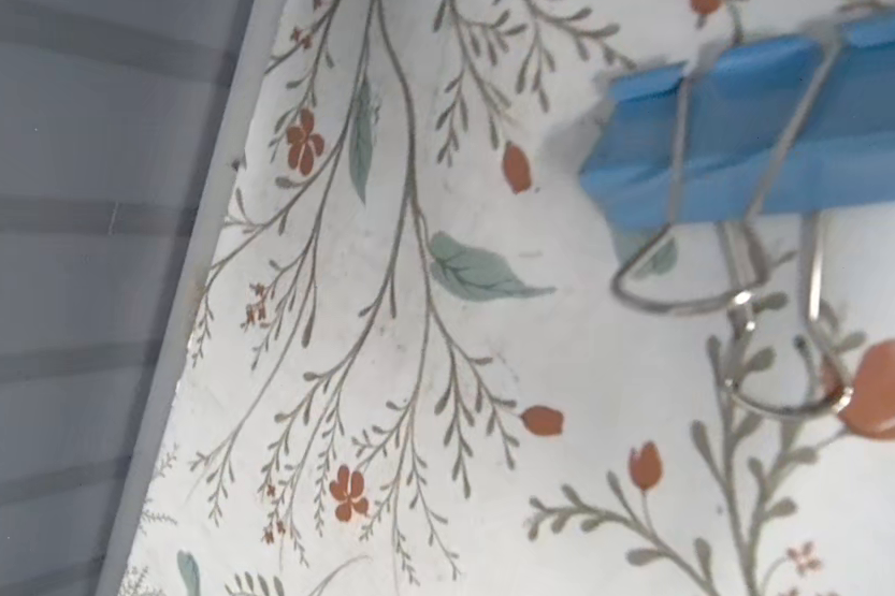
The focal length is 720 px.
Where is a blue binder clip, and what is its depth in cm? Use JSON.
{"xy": [799, 124], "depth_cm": 10.3}
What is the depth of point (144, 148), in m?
0.246
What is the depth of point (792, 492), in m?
0.124
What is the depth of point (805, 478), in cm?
12.3
